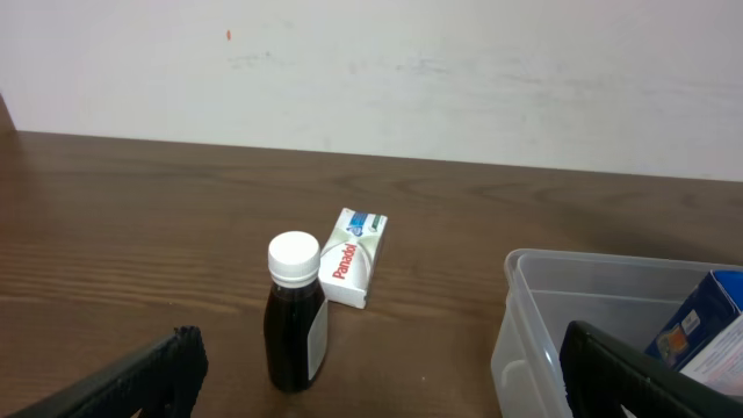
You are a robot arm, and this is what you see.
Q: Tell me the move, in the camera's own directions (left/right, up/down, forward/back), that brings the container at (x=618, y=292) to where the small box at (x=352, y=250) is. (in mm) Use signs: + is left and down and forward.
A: (191, -19, 95)
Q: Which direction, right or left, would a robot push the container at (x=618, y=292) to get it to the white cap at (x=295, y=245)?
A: left
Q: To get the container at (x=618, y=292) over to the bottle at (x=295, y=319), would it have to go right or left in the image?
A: left
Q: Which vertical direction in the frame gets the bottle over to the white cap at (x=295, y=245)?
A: up
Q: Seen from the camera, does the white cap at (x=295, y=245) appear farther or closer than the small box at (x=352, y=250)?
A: closer
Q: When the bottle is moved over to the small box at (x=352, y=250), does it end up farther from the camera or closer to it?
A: farther
